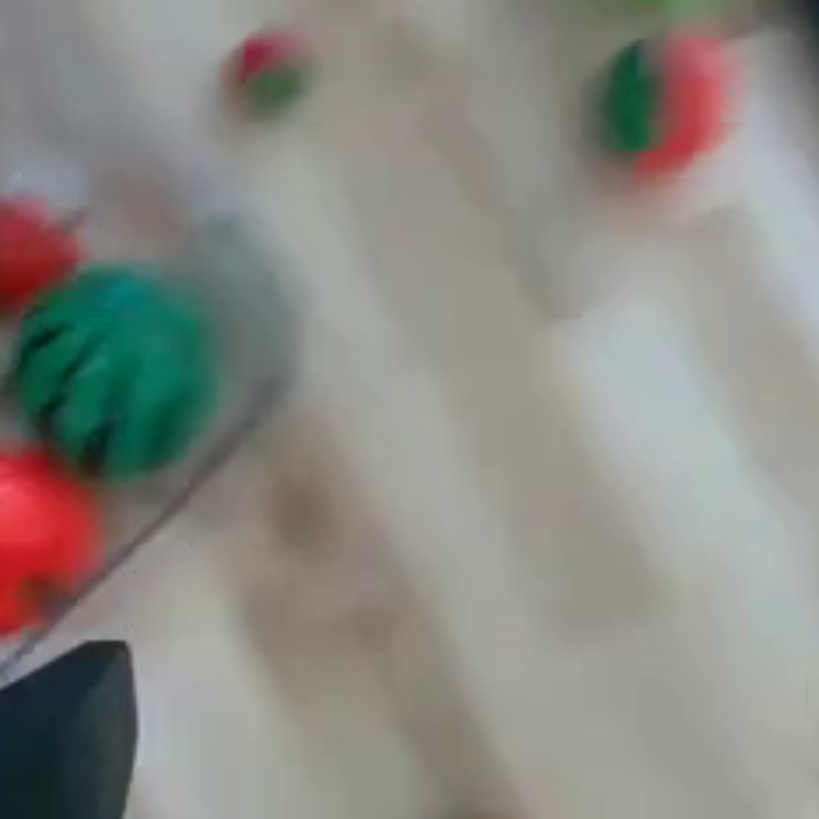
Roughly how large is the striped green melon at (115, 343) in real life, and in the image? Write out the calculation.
Actual size ≈ 6.0 cm
Edge pixels: (115, 267), (115, 481)
Apparent size = 481 - 267 = 214 px
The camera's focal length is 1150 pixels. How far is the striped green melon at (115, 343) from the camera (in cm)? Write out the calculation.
Distance = focal length × actual size / apparent size = 1150 × 6.0 / 214 = 32.2 cm
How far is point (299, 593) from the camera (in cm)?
36.4
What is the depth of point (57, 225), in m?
0.368
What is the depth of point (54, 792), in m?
0.085
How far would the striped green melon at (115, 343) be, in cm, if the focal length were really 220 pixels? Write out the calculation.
Distance = focal length × actual size / apparent size = 220 × 6.0 / 214 = 6.2 cm
